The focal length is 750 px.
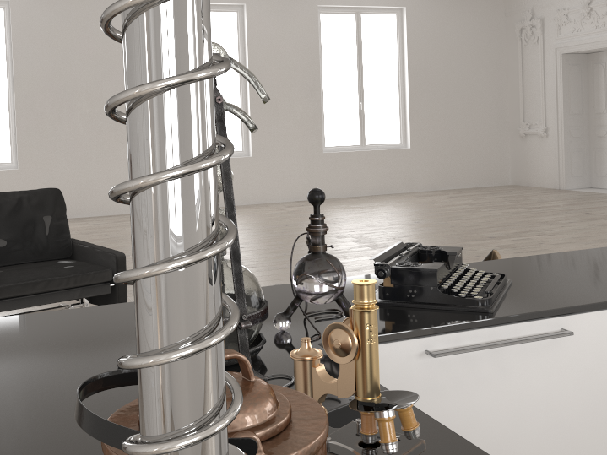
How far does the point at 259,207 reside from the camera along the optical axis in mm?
12396

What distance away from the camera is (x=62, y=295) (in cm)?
439

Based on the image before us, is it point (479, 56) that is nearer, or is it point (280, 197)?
point (280, 197)

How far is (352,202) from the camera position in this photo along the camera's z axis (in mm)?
12700

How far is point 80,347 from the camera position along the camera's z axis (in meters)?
1.59

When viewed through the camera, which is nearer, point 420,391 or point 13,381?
point 13,381

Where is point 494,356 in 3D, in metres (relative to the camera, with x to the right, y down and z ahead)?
(0.43, 0.29, 1.74)

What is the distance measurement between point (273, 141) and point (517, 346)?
11319 millimetres

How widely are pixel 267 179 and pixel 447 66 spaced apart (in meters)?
4.19

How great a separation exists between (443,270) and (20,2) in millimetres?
10879

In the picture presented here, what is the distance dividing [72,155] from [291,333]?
421 inches

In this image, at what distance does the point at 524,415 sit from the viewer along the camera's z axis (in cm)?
179

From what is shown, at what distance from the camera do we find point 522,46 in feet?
46.5

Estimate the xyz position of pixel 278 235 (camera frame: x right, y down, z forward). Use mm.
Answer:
(-311, 97, 9127)

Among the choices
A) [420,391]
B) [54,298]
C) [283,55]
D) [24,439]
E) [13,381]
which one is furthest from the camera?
[283,55]

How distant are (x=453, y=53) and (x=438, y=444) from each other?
13.8 metres

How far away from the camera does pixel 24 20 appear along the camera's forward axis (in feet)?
36.4

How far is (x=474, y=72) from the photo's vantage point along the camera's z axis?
1434cm

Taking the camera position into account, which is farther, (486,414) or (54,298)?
(54,298)

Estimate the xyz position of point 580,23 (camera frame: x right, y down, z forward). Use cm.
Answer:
(473, -350, 1274)

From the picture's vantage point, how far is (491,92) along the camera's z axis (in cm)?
1454

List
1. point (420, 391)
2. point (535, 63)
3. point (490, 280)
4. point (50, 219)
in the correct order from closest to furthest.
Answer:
point (420, 391)
point (490, 280)
point (50, 219)
point (535, 63)

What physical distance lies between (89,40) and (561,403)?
36.1 feet
